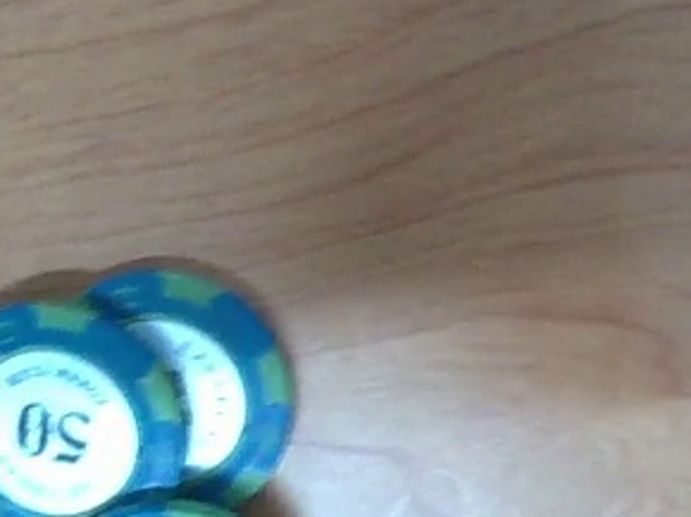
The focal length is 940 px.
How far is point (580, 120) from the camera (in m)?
0.132
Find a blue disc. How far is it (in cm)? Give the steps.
Location: (55, 415)
Edge pixels: (0, 310), (97, 509)
Span in pixels = sqrt((97 - 0)^2 + (509 - 310)^2) = 221 px
True span: about 3.3 cm
Depth = focal length * true span / span in pixels = 940 * 3.3 / 221 = 14.0 cm
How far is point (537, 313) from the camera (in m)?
0.138
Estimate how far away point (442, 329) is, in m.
0.139
